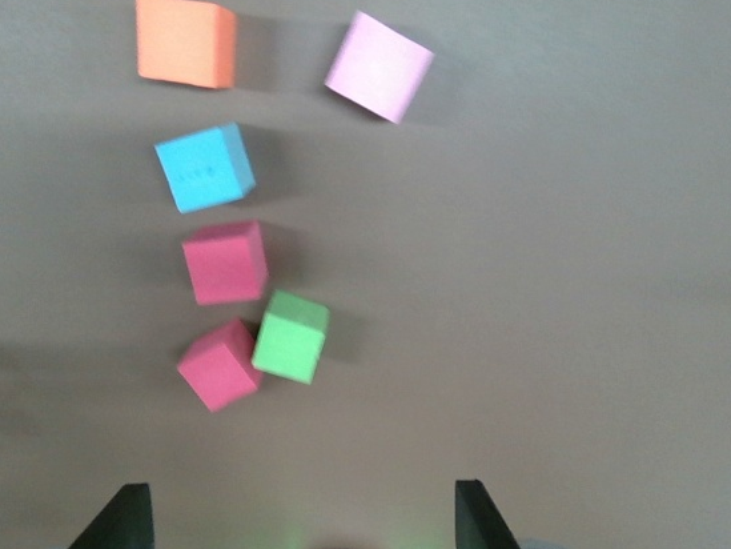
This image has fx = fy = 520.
Q1. Compute the x-y correction (end-effector frame, no approach) needed to point the gripper at the orange block at 185,36. I need it in cm.
A1. left: 10.4cm; up: 23.5cm

Q2. Need to align with the blue block at 207,163: what's my horizontal and vertical correction in cm?
A2. left: 9.5cm; up: 14.3cm

Q3. Determine how far the end effector tips are from the pink foam cube at 216,365. I need it in cm.
A3. ~36.3cm

Q4. How far in front of the tool tip does the blue block at 207,163 sit along the tool axis, ignoring sideways offset in cm?
A4. ~28.0cm

Q5. Distance from the jaw tips to the orange block at 185,36 along the approach axis in cm?
A5. ~25.9cm

